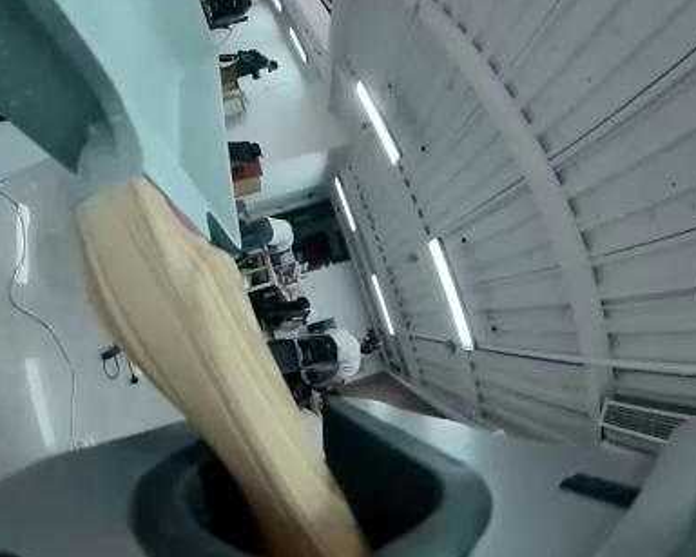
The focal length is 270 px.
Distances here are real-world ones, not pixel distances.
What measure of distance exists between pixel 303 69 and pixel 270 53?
64.2cm

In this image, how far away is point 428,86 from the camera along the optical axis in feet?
8.459

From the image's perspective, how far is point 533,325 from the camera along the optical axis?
7.335 ft

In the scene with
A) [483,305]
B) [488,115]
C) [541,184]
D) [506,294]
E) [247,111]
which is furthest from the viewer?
[247,111]

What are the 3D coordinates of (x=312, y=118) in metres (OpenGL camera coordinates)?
(-0.512, 2.602, -4.036)

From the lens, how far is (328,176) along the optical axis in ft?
14.562

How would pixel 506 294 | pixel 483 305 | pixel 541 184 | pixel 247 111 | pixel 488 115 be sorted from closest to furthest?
pixel 541 184
pixel 488 115
pixel 506 294
pixel 483 305
pixel 247 111

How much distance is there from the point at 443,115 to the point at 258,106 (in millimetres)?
2928

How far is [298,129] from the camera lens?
13.135 feet

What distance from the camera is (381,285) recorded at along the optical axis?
4.441 meters

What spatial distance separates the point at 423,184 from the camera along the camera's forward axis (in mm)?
3350

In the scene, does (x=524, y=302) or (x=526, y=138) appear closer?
(x=526, y=138)

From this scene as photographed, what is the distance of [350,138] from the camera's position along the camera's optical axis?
4207mm

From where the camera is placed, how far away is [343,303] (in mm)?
4406

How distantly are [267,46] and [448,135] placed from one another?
3.549 meters

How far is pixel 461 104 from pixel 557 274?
5.626 ft

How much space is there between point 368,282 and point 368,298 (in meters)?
0.267

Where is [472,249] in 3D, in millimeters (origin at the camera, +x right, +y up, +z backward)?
(1319, 299, -2838)

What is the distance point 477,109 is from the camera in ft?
6.992

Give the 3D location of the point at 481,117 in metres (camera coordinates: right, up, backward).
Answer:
(1.205, 1.386, -2.126)

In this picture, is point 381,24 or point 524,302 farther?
point 381,24

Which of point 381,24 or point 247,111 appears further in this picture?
point 247,111

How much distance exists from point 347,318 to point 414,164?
2.516 meters
